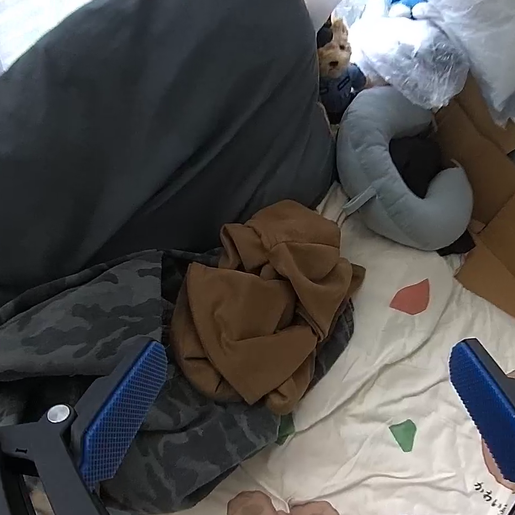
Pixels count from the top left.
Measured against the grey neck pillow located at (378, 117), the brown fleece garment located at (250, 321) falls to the left in the image.
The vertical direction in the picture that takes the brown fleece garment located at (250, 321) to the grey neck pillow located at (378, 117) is up.
